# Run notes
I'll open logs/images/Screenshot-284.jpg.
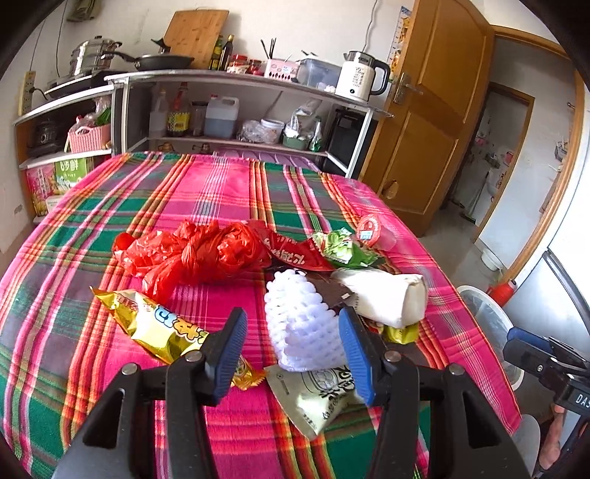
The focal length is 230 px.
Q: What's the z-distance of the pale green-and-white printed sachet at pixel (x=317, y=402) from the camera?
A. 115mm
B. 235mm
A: A
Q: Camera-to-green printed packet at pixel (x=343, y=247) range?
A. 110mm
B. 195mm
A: B
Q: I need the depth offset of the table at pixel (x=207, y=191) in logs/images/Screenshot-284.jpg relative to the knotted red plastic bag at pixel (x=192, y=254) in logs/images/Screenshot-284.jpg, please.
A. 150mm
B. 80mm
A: A
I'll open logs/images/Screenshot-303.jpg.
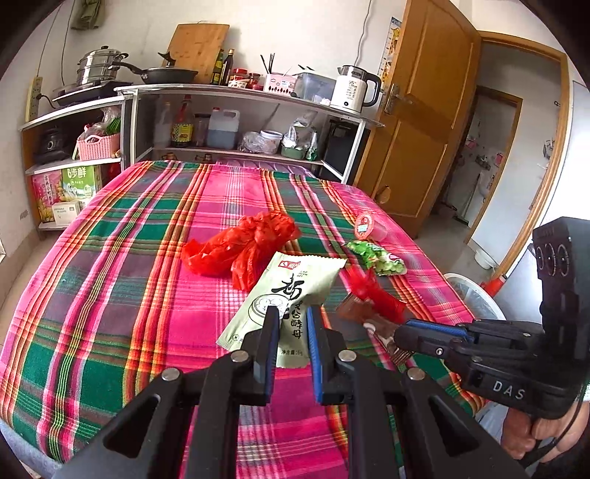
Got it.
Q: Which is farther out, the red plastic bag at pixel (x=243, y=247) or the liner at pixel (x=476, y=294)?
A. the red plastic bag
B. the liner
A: B
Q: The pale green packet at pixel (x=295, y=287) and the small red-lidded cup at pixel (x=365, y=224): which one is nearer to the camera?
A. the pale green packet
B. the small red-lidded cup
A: A
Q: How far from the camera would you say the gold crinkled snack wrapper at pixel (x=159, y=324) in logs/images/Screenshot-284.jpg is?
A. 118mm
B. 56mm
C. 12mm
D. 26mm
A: A
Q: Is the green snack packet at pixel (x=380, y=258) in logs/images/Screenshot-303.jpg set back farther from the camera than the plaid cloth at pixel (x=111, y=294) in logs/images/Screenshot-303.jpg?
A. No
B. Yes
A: B
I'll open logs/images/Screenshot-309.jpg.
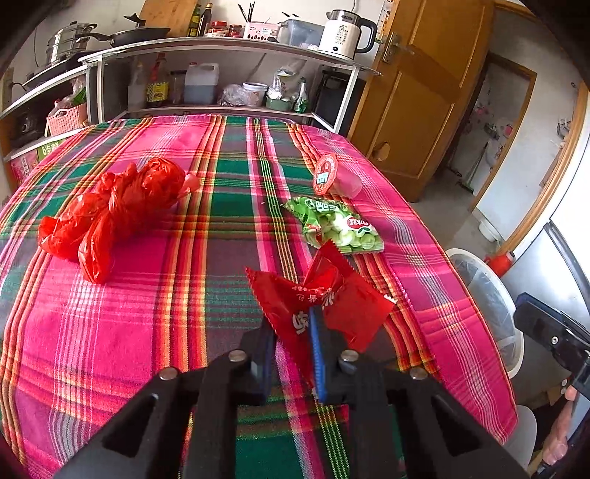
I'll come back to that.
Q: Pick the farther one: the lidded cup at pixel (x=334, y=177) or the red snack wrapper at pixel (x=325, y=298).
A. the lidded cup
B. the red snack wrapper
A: A
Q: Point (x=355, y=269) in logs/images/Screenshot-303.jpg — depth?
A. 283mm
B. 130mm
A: A
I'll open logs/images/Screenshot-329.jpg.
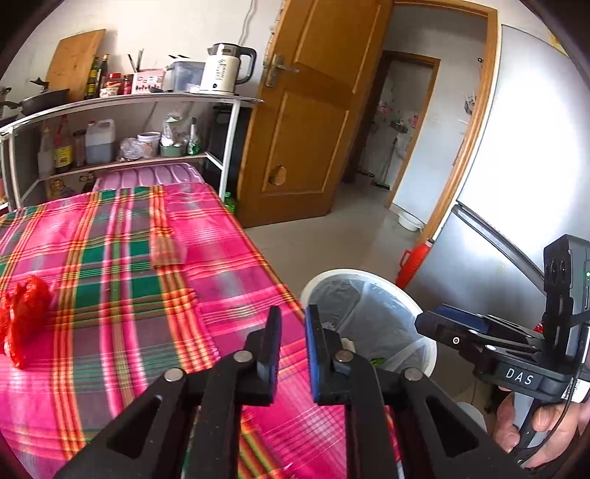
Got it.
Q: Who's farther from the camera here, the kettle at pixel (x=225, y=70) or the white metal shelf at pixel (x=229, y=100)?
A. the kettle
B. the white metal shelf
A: B
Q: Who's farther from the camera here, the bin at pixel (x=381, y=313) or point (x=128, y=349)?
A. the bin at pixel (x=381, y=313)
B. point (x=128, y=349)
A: A
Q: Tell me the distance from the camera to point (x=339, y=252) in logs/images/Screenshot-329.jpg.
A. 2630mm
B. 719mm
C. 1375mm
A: C
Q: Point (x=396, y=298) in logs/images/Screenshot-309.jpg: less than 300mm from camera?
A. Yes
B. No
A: A
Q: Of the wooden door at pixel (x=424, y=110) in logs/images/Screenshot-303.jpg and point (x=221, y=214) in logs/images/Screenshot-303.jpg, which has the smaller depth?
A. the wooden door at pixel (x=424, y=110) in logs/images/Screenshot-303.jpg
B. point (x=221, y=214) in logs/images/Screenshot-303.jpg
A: B
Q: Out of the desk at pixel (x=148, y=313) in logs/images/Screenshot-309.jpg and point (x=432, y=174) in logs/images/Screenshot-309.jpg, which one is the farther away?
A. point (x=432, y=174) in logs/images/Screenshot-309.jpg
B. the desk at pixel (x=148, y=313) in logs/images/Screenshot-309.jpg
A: A
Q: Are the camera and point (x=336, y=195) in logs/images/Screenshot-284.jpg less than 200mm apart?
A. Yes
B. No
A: B
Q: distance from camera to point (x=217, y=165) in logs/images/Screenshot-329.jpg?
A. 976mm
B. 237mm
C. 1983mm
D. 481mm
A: A
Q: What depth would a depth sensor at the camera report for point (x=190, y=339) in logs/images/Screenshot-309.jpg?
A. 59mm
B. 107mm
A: B
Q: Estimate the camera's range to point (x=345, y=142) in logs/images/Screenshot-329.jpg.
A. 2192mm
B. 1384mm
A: B
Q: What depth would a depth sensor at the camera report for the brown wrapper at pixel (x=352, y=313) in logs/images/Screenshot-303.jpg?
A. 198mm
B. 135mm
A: A
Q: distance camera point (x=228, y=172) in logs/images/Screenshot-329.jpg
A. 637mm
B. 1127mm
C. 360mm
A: B
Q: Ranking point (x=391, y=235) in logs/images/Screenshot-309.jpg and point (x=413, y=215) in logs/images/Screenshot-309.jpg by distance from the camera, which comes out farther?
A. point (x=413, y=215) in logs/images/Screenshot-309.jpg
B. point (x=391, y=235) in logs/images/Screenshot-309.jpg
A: A
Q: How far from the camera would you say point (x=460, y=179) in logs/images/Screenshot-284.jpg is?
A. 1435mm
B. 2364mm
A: B
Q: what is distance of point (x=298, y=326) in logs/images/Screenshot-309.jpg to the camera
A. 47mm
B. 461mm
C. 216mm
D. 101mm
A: D
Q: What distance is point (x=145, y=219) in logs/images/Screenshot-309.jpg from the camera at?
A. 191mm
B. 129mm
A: B
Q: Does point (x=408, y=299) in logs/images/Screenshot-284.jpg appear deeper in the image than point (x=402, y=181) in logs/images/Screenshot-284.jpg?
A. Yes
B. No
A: B
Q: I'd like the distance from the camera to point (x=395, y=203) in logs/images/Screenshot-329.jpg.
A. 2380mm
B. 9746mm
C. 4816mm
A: A
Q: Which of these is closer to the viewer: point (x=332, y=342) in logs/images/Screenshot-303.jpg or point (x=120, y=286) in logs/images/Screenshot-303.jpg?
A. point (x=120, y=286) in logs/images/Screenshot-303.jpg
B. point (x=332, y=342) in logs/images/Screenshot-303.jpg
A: B
